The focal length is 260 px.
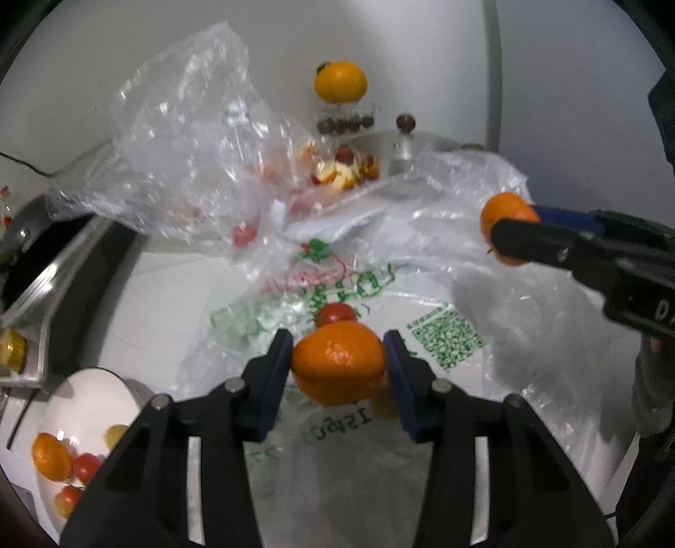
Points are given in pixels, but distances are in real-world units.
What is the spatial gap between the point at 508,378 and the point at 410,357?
0.102m

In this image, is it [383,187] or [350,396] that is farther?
[383,187]

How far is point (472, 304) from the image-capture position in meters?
0.187

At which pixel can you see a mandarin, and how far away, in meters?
[338, 368], 0.102 meters

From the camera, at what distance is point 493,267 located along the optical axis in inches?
7.37

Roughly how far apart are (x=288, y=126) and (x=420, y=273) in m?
0.305

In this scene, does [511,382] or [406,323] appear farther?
[406,323]

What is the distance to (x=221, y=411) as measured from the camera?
0.063m

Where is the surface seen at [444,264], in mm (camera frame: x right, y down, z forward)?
(96, -6, 214)

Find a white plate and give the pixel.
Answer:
(85, 408)

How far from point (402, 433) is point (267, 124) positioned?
32.1 centimetres

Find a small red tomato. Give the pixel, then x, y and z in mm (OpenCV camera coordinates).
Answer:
(336, 313), at (0, 27, 169)

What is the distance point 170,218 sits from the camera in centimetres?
26.5

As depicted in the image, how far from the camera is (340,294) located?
0.211m

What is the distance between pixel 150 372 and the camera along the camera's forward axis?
164 mm

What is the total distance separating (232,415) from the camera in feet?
0.209

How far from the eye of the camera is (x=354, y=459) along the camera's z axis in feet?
0.378

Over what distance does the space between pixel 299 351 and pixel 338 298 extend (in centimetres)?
10.1

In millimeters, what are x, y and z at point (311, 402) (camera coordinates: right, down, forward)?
(-15, 81, 144)
